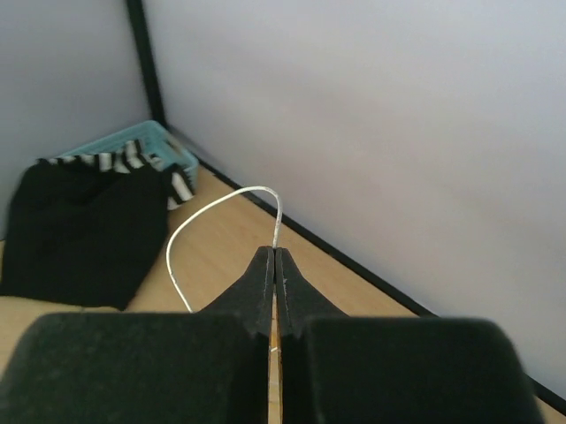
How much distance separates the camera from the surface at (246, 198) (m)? 0.844 metres, roughly.
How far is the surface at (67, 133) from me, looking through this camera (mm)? It's roughly 773 millimetres from the lens.
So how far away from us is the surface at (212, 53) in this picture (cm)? Roughly 67.2 centimetres.
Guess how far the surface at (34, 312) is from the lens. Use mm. 624 millimetres, roughly.
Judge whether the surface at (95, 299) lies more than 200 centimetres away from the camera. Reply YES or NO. NO
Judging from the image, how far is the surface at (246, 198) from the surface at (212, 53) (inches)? Somewhere around 12.9 inches.
